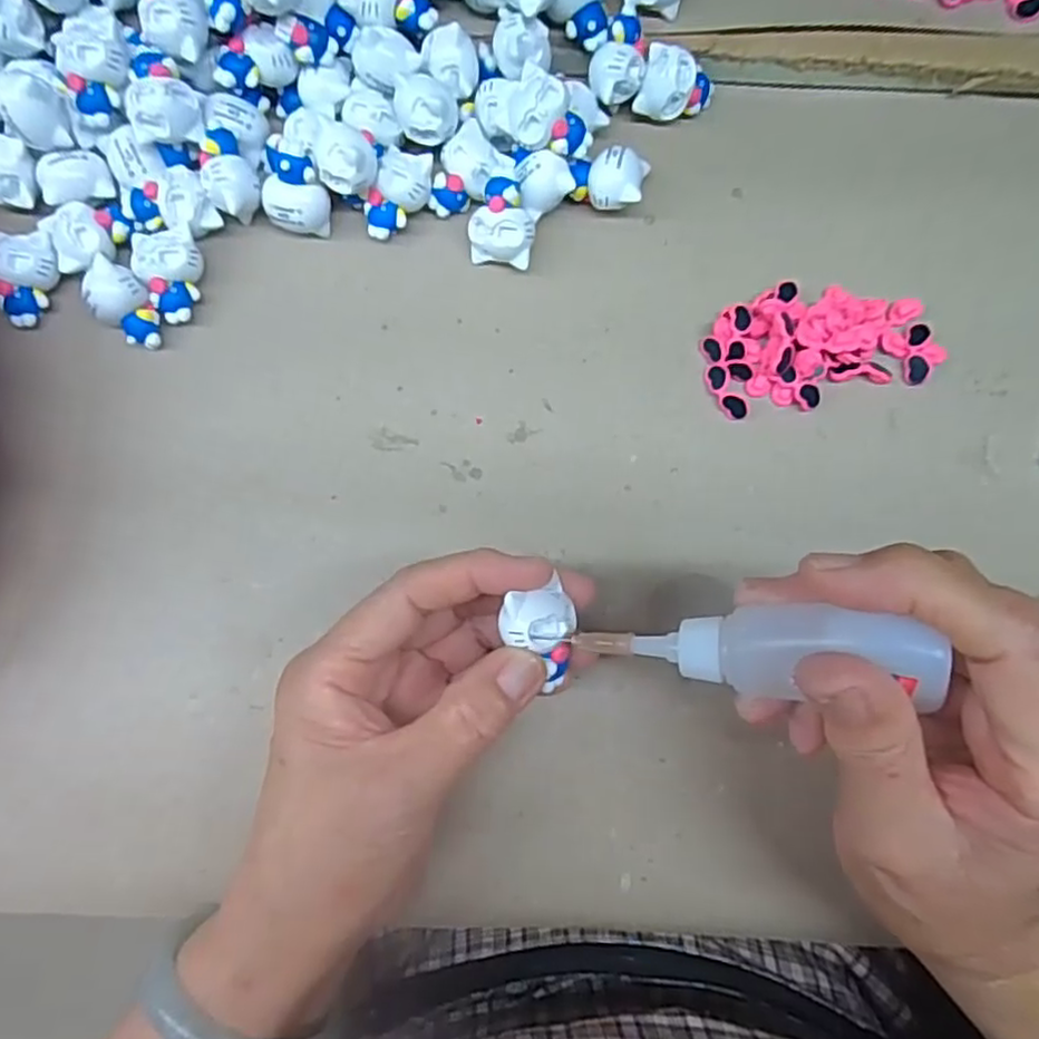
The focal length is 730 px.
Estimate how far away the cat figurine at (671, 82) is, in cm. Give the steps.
Edges: (681, 46), (658, 123)
Actual span: about 3.2 cm
Span in pixels = sqrt((681 - 658)^2 + (123 - 46)^2) = 80 px
Distance = focal length * actual span / span in pixels = 730 * 3.2 / 80 = 29.2 cm
